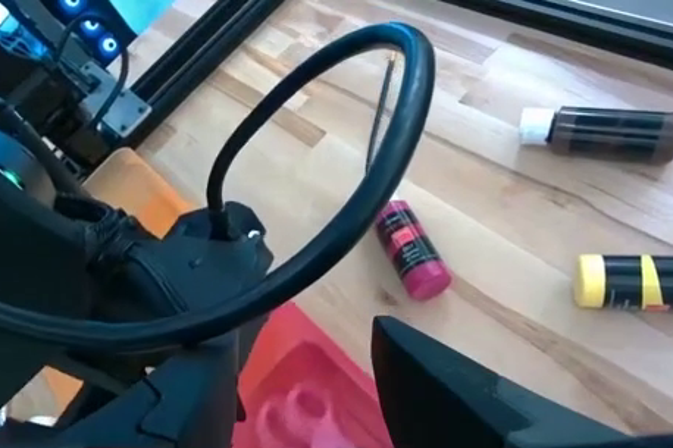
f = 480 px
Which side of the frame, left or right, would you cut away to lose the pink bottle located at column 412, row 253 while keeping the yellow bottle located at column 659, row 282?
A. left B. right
A
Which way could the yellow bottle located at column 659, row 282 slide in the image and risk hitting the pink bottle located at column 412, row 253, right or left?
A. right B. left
B
